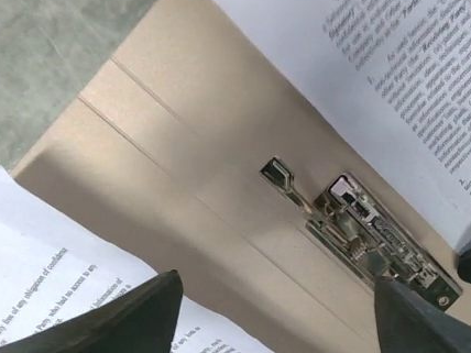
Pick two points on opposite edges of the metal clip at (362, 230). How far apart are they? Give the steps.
Real span: about 3.3 cm
Opposite edges: (336, 256), (384, 209)
Span in pixels = sqrt((384 - 336)^2 + (256 - 209)^2) = 67 px
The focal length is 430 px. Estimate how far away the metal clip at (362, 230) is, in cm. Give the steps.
Depth = focal length * real span / span in pixels = 430 * 3.3 / 67 = 21.2 cm
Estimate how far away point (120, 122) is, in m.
0.18
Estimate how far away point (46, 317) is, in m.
0.20
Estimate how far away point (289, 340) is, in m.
0.23
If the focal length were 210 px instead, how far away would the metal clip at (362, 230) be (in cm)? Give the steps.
Depth = focal length * real span / span in pixels = 210 * 3.3 / 67 = 10.3 cm
